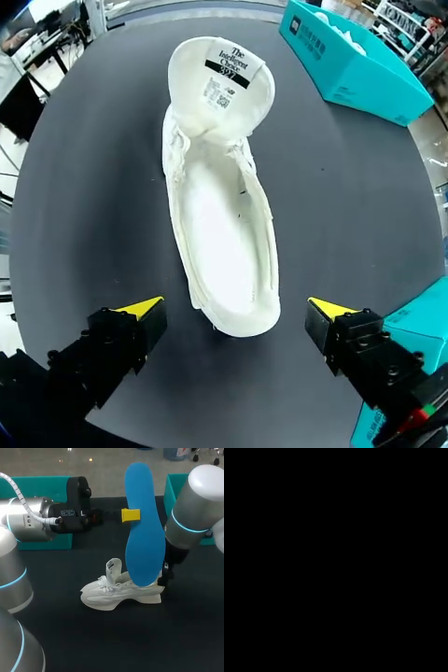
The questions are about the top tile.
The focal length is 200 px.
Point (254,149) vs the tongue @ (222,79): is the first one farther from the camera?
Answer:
yes
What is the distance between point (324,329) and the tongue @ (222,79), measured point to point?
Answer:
168 mm
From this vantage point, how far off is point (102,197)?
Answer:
234 mm
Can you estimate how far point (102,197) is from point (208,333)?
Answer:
227 mm
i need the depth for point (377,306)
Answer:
220 mm
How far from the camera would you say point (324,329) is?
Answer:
78 mm
